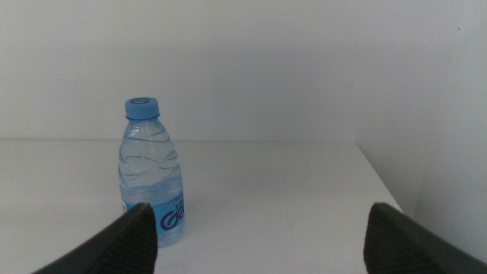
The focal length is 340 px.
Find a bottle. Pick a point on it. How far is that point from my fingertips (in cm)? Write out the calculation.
Where the fingertips would meet: at (259, 231), depth ~ 11.9 cm
Bottle: at (149, 168), depth ~ 34.4 cm
Ahead = object depth - fingertip depth = 34.4 - 11.9 = 22.5 cm
Right of the fingertips ~ -9.6 cm
Down from the fingertips ~ -0.2 cm
Straight-line distance = sqrt(ahead**2 + right**2 + down**2) = sqrt(22.5**2 + (-9.6)**2 + (-0.2)**2) = 24.5 cm
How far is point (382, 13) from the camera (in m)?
0.556
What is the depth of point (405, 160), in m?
0.665
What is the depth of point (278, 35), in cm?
57.0
